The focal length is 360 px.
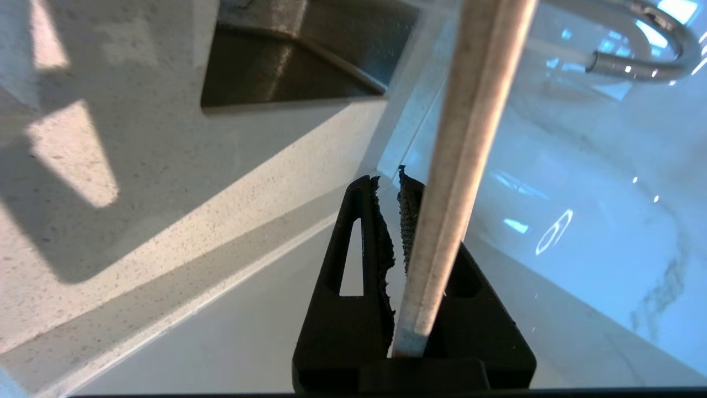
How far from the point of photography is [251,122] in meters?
0.32

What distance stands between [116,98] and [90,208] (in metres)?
0.07

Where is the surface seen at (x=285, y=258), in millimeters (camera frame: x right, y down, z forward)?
(-85, 75, 447)

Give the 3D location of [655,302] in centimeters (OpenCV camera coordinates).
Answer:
(51.2, 17.8, 60.0)

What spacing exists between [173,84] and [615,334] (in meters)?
0.76

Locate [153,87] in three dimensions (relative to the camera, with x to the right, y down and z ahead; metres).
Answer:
(-0.122, -0.067, 0.217)

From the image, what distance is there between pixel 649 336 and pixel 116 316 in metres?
0.80

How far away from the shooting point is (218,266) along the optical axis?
0.37 meters

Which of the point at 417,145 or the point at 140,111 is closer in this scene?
the point at 140,111

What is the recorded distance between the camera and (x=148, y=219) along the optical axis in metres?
0.27

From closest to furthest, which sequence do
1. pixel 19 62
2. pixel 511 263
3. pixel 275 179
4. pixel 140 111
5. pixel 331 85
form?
pixel 19 62 < pixel 140 111 < pixel 275 179 < pixel 331 85 < pixel 511 263

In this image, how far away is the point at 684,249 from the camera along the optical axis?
0.56m

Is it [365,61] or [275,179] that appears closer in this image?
[275,179]

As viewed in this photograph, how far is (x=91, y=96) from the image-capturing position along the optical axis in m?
0.19

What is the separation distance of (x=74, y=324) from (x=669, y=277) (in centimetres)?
79.3

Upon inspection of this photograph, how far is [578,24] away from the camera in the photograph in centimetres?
54.3

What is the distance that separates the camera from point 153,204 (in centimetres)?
27.0

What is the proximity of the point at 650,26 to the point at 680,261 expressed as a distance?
37.0 centimetres

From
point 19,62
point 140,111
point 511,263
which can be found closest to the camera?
point 19,62

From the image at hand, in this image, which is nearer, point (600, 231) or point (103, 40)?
point (103, 40)

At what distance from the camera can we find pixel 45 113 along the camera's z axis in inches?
6.91

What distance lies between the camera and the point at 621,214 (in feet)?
1.93

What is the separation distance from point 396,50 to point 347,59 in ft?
0.29
